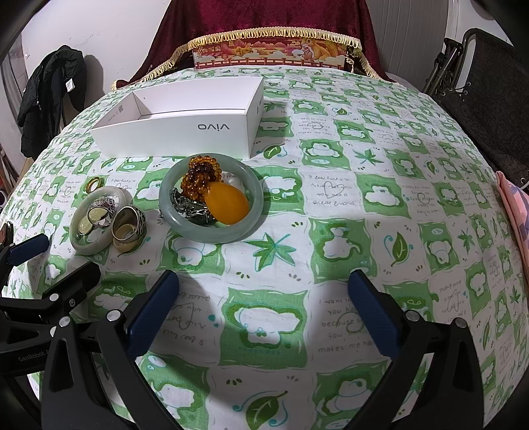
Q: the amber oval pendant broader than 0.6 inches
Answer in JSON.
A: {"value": true}
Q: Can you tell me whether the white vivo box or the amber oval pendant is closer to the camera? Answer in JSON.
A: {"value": "amber oval pendant"}
